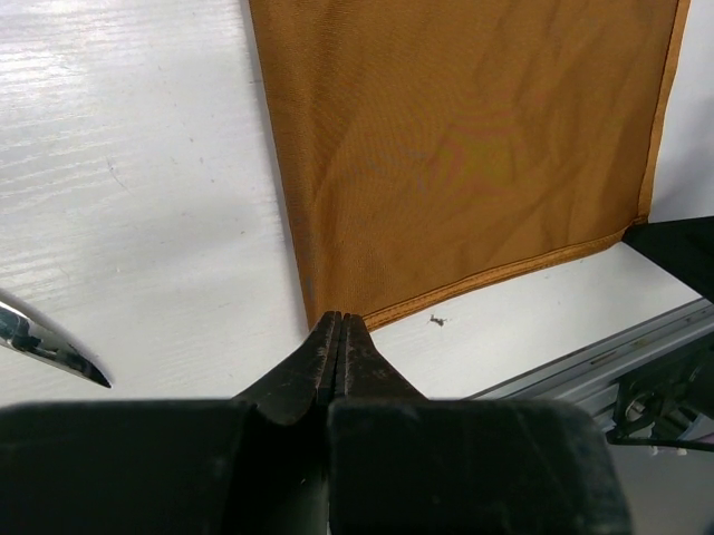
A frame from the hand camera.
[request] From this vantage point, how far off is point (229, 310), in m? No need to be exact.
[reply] about 0.21 metres
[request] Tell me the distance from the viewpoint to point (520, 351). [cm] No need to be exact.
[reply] about 31 centimetres
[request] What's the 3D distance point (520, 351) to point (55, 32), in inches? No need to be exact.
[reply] about 12 inches
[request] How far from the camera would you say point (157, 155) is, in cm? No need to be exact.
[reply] about 17 centimetres
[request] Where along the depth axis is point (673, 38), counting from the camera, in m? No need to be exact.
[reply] about 0.25 metres
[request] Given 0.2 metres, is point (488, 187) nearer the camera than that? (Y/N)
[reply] N
